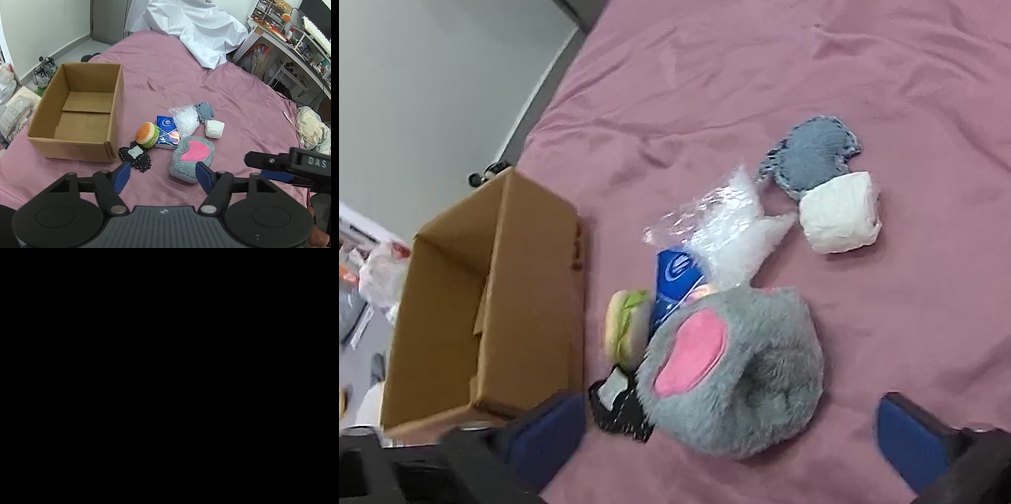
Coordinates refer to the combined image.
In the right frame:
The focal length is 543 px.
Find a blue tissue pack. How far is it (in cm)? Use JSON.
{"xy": [675, 276], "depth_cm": 35.4}
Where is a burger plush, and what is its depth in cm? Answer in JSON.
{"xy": [628, 327], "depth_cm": 33.0}
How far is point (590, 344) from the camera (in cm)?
40.4
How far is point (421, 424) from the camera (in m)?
0.33
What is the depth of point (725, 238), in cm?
33.0
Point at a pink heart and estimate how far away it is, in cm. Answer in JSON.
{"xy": [692, 354], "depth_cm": 25.9}
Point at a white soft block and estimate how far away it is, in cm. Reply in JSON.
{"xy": [842, 221], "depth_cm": 29.2}
